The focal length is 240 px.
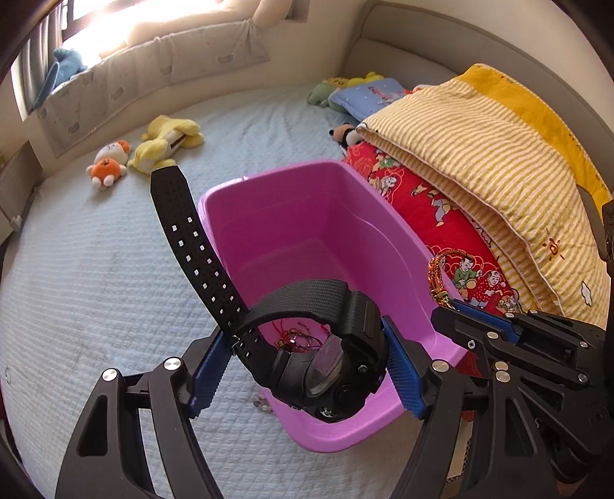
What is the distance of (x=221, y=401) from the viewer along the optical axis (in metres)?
0.314

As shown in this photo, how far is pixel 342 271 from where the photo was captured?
0.470 metres

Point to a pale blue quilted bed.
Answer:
[96, 269]

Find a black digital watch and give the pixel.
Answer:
(326, 361)

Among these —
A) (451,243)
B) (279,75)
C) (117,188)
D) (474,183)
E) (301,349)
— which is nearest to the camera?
(474,183)

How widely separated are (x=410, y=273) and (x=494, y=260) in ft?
0.442

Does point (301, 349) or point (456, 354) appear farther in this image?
point (301, 349)

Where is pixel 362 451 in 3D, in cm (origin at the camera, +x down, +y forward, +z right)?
(32.6, 28.5, 9.1)

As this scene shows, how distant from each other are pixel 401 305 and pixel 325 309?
0.315 meters

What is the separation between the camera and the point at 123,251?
0.430 meters

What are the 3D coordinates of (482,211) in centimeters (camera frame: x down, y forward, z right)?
(-6.4, 25.9, 24.5)

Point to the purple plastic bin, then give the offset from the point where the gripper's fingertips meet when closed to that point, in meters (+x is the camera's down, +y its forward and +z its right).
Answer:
(307, 230), offset (-0.088, 0.349, 0.000)

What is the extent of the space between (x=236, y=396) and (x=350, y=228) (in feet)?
1.148

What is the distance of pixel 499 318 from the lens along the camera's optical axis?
4.22 inches

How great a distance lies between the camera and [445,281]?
0.865ft

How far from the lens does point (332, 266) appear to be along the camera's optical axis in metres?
0.475

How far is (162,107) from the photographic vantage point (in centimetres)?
76.8

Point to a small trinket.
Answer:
(263, 405)

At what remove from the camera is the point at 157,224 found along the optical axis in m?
0.482

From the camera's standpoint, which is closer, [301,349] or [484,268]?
[484,268]

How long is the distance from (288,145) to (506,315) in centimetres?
71.7
